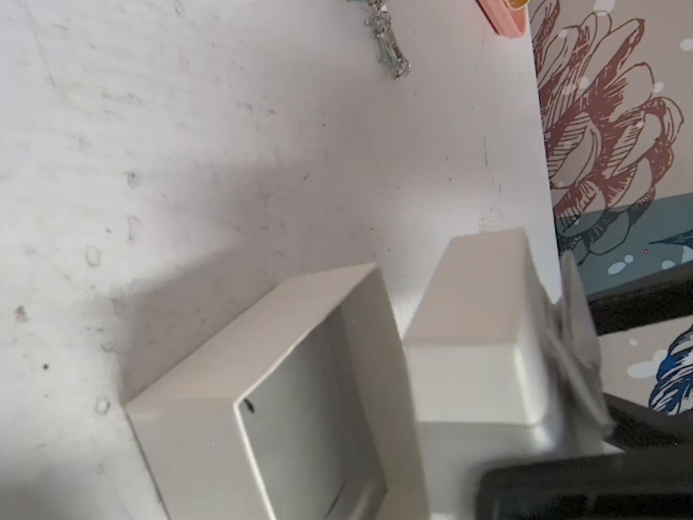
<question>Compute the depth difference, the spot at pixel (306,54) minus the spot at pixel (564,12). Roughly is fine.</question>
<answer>About -18 in.</answer>
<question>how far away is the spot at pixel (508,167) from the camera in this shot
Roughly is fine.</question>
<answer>About 18 in.</answer>
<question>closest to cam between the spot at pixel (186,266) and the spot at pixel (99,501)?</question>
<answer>The spot at pixel (99,501).</answer>
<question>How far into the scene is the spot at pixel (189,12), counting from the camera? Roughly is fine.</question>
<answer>About 6 in.</answer>
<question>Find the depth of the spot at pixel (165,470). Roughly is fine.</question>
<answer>About 4 in.</answer>
